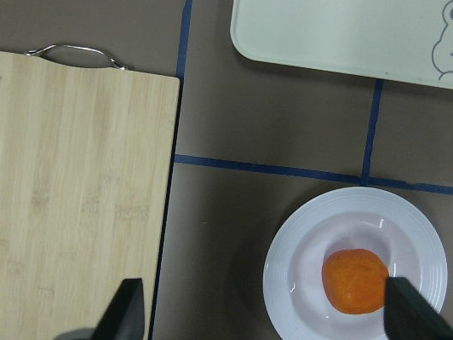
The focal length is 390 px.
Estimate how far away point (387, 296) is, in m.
0.144
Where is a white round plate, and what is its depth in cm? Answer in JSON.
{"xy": [372, 219], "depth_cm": 47.4}
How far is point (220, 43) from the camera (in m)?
0.469
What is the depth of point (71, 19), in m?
0.456
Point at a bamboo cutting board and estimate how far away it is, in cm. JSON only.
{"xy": [63, 146], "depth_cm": 45.3}
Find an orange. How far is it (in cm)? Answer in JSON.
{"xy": [355, 274], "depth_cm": 43.0}
